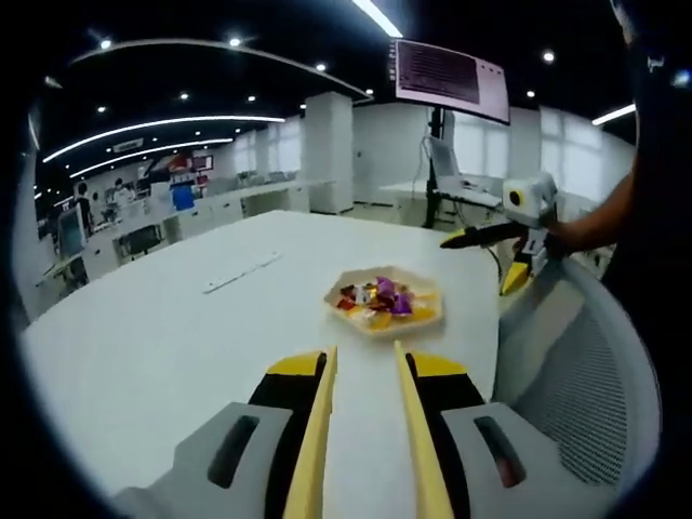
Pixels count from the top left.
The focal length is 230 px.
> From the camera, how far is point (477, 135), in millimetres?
3657 mm
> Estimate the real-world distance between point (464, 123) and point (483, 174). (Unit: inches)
43.7 in
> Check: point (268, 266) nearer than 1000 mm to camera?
yes
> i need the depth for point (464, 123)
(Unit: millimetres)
3688 mm
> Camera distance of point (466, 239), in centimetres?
35.0 cm
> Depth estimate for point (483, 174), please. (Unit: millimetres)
3857 mm
